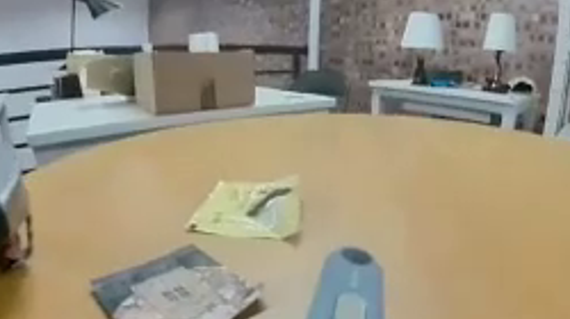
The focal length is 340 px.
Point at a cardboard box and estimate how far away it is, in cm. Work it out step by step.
Position in the image: (174, 80)
Opposite edges: (193, 53), (193, 110)
Size in the image = 110 − 53 = 57 px
Actual size ≈ 12.3 cm
Distance from the camera = focal length × actual size ÷ size in the image = 340 × 12.3 ÷ 57 = 73.4 cm
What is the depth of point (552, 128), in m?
1.346
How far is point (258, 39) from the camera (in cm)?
355.5
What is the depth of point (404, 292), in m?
0.205
